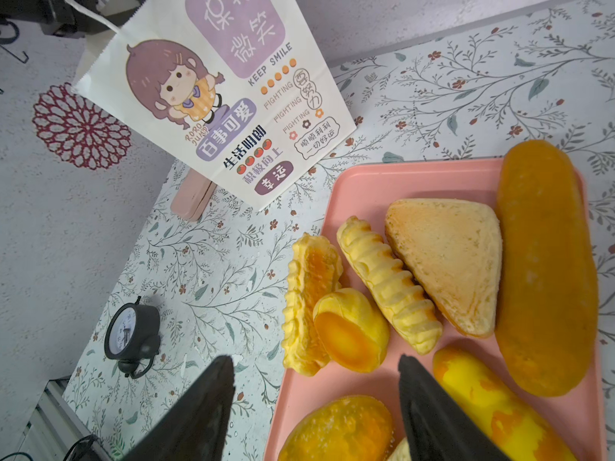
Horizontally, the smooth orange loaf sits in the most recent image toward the right.
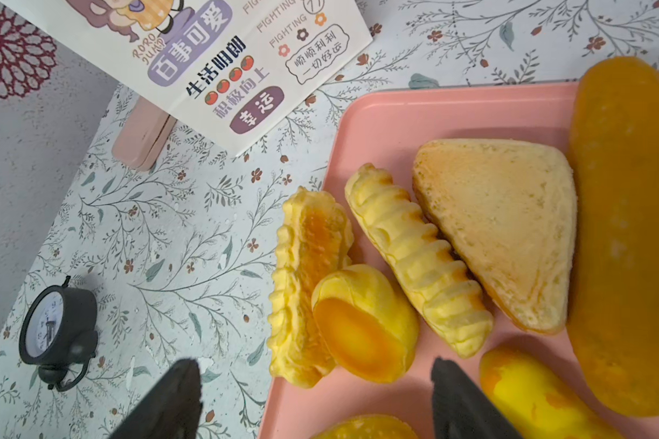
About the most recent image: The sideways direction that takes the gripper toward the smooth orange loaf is right.
